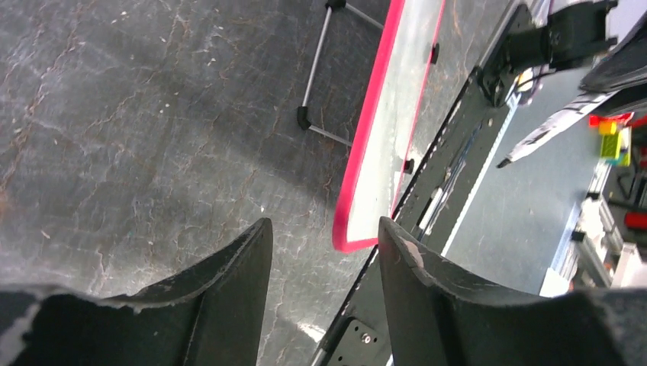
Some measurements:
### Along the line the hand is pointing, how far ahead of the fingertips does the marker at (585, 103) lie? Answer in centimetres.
5.6cm ahead.

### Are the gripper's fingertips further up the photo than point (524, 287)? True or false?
True.

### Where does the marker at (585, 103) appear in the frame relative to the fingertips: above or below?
In the frame, the marker at (585, 103) is above the fingertips.

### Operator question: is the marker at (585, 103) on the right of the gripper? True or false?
true

